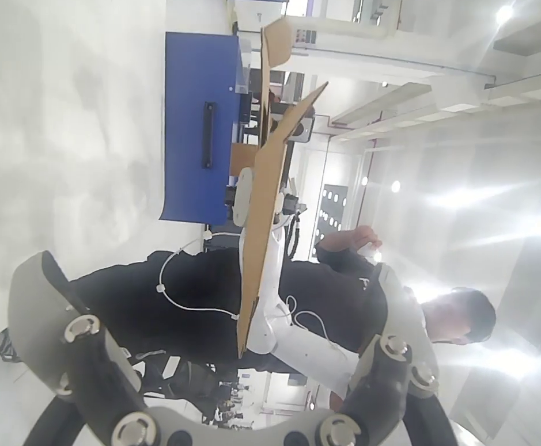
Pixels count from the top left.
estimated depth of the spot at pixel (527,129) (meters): 4.7
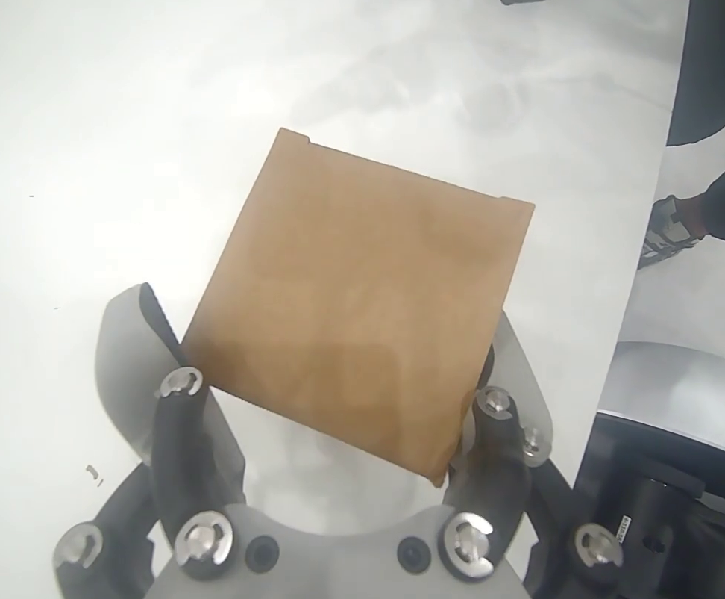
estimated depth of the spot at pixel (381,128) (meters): 0.2
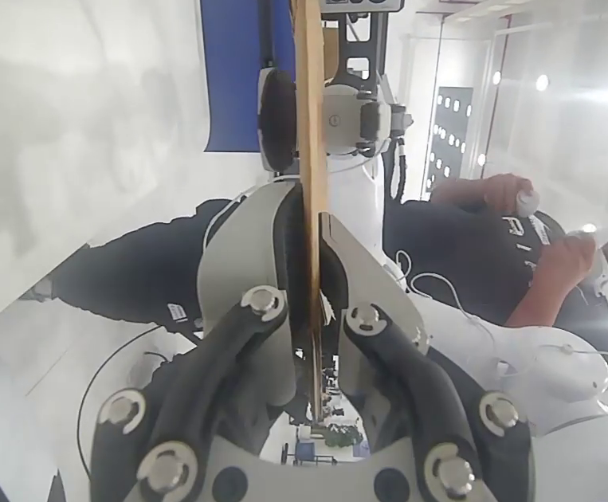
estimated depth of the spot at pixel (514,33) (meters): 6.3
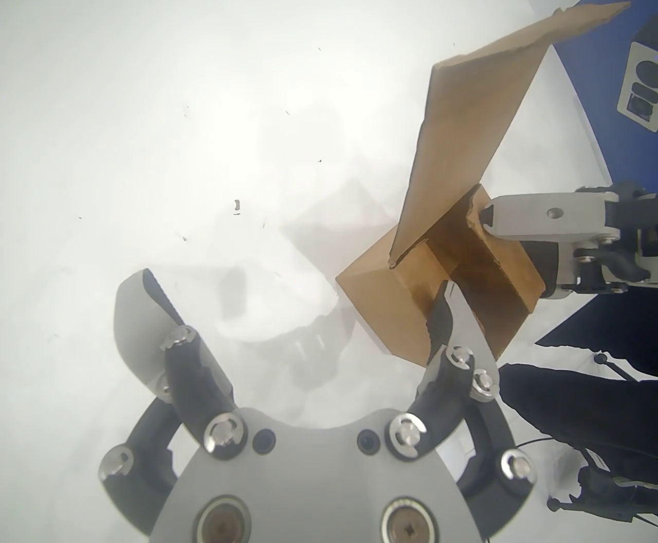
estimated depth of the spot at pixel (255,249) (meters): 0.2
